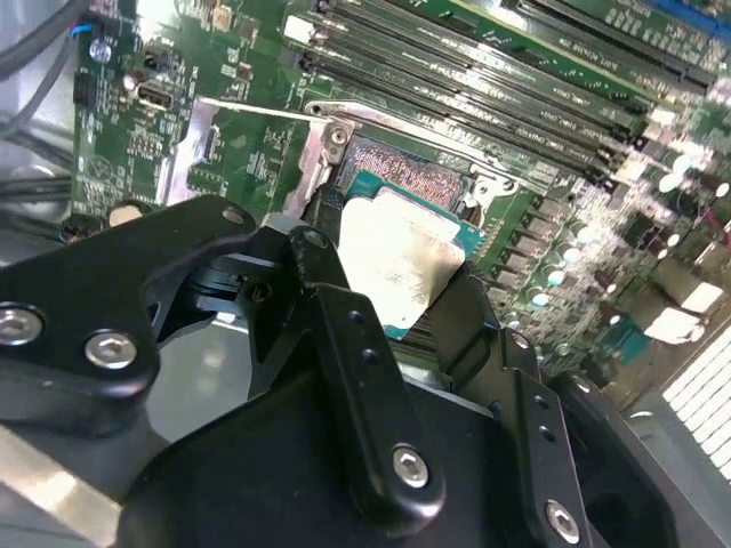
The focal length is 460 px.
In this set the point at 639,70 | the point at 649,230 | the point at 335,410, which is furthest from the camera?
the point at 649,230

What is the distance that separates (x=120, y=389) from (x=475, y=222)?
0.19m

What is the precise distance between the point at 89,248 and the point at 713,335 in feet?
0.85

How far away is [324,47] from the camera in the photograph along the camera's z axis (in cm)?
17.6

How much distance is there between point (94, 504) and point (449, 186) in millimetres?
183

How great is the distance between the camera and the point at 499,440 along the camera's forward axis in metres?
0.09

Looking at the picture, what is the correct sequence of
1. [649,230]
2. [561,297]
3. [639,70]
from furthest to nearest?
[561,297], [649,230], [639,70]

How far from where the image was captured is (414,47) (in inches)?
7.01

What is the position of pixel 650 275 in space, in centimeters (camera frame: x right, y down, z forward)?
(15.1, 0.2, 23.7)

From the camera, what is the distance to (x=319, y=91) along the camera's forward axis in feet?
0.62

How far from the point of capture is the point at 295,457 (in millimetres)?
63

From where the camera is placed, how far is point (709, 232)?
0.21 meters

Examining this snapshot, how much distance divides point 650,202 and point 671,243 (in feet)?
0.07

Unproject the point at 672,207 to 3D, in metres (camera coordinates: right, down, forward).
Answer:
(0.148, -0.031, 0.215)

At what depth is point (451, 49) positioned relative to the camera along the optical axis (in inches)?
7.03

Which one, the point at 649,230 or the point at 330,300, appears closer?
the point at 330,300

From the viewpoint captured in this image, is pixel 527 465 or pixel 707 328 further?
pixel 707 328

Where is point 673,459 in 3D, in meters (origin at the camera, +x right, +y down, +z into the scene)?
(0.147, 0.089, 0.212)

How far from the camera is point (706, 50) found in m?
0.18

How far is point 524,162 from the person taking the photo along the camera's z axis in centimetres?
20.6

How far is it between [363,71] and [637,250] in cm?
15.6

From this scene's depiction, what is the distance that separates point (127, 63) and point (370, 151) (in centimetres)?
10.5

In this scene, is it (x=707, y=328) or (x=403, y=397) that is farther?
(x=707, y=328)
